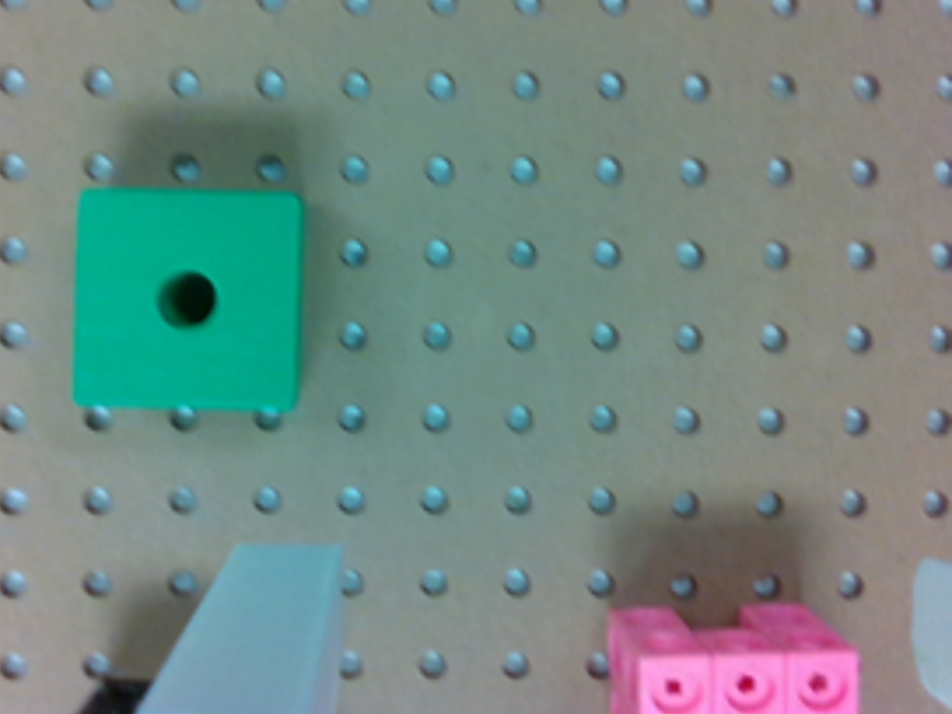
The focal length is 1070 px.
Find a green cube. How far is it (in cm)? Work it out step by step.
Position in the image: (187, 320)
Edge pixels: (79, 297), (299, 302)
Size in pixels = sqrt((299 - 79)^2 + (302 - 297)^2) = 220 px
Real size ≈ 6.0 cm
Distance from the camera = focal length * real size / size in pixels = 1070 * 6.0 / 220 = 29.2 cm
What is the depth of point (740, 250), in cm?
32.3
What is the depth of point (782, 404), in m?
0.325
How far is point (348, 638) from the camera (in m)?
0.327
